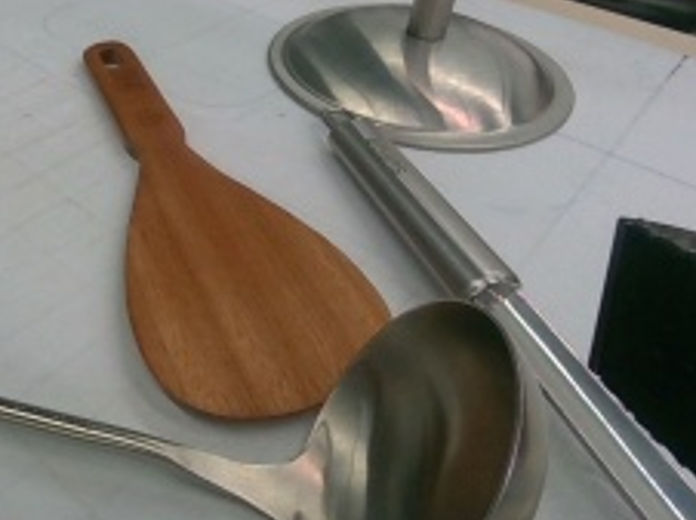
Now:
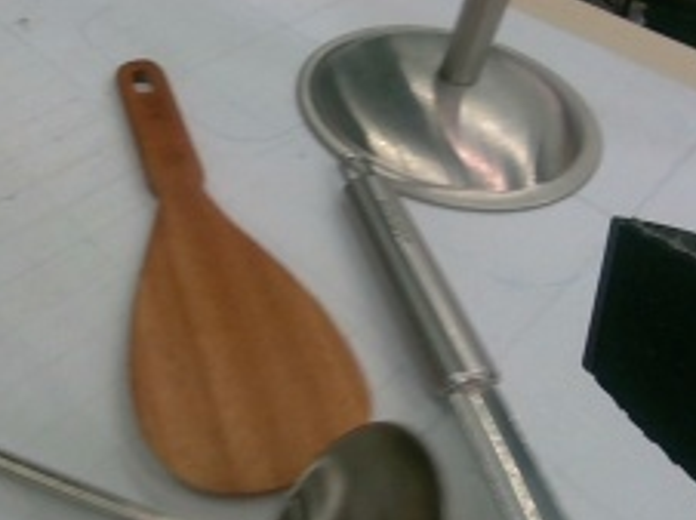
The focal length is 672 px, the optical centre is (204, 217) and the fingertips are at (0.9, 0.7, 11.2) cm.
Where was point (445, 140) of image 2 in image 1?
[420, 95]
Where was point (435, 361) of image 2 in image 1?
[451, 276]
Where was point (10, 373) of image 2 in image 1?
out of view
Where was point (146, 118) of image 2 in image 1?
[119, 88]
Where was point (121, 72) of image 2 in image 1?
[88, 53]
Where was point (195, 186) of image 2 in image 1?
[178, 142]
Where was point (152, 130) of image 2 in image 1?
[127, 98]
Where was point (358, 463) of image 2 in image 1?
[399, 355]
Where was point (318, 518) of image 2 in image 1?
[359, 425]
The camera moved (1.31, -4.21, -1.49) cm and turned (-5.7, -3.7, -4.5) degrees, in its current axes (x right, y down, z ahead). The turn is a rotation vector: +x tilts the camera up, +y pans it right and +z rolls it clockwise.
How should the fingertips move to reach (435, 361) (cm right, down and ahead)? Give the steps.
Match in image 1: (451, 276)
Lens distortion: small
Without the rotation = (451, 276) rotated by (5.7, 3.7, 4.5) degrees = (497, 231)
Shift in y = 231 - 361 = -130 px
Pixels from centre = 231 - 217 = 14 px
Depth = (focal length × move down - pixels from centre × move ahead) / shift = (672 × (-4.21) - 14 × (-1.49)) / (-130) = (-2829.12 - (-20.86)) / (-130) = -2808.26 / (-130) = 21.6 cm
Right of the camera = (x - centre x) × depth / focal length = (435 - 204) × 21.6 / 672 = 7.4 cm
Down from the camera = (y - centre y) × depth / focal length = (361 - 217) × 21.6 / 672 = 4.6 cm
From the fingertips = (right, down, depth) - fingertips = (7.4, 4.6, 21.6) - (0.9, 0.7, 11.2) = (6.5, 3.9, 10.4) cm
Would closing now pinch that exact spot? no
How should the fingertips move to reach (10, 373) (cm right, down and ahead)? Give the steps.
Match in image 1: out of view, so can't triangulate
Depth ≈ 21.5 cm
Right of the camera = (x - centre x) × depth / focal length = (10 - 204) × 21.5 / 672 = -6.2 cm
Down from the camera = (y - centre y) × depth / focal length = (373 - 217) × 21.5 / 672 = 5.0 cm
From the fingertips = (right, down, depth) - fingertips = (-6.2, 5.0, 21.5) - (0.9, 0.7, 11.2) = (-7.1, 4.3, 10.3) cm
Would closing now pinch that exact spot? no
